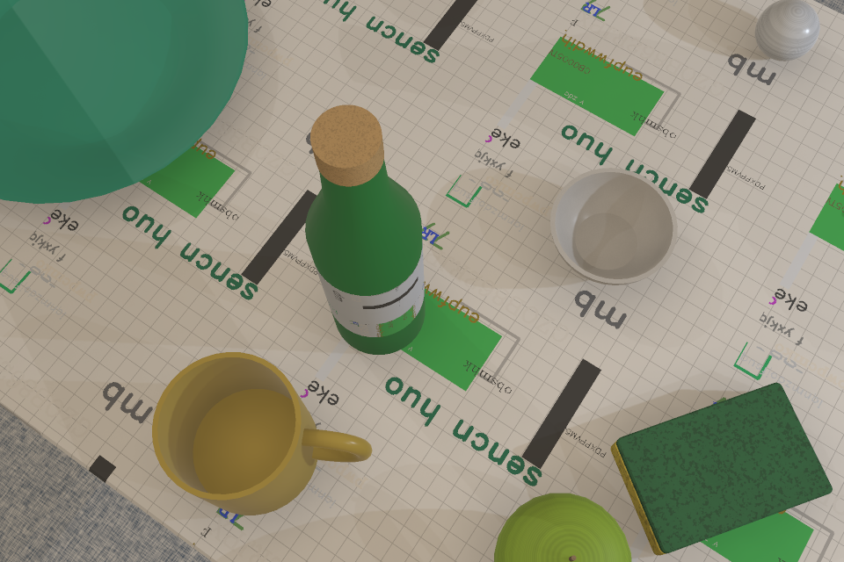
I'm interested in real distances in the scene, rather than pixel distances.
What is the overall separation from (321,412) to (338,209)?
197 mm

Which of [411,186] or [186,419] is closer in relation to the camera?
[186,419]

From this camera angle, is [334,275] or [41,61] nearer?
[334,275]

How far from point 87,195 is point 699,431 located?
42.0 cm

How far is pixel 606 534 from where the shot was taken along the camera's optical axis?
1.571ft

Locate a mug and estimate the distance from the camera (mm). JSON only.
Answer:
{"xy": [243, 435], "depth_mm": 560}

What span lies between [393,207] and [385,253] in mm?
25

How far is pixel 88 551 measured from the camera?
1.271 meters

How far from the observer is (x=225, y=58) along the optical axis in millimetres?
641

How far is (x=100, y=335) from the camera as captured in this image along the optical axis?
1.932ft

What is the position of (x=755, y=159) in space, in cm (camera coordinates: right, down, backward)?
(23.2, -8.5, -62.6)

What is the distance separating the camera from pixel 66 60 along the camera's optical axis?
0.659 meters

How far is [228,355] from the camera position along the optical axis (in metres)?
0.501

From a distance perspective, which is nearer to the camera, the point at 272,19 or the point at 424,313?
the point at 424,313

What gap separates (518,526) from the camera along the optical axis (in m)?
0.488

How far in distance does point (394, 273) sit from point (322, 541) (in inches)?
7.40

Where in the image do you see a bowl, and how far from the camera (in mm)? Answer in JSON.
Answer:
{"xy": [614, 226], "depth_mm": 605}

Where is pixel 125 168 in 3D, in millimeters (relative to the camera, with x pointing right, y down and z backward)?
(-202, -77, -612)

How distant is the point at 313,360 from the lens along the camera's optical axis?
0.580 meters
